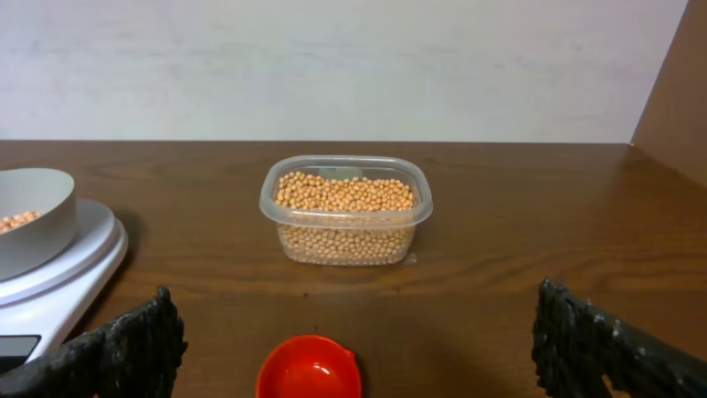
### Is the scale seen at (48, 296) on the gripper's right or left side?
It's left for the scale.

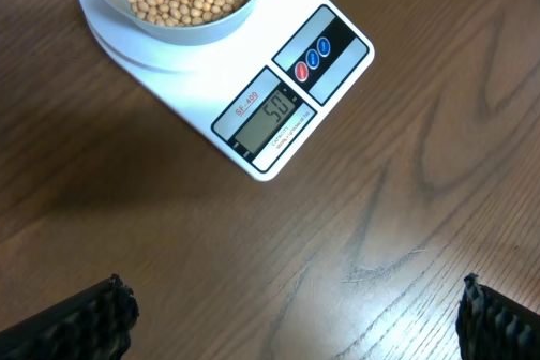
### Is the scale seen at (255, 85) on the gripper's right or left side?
It's left for the scale.

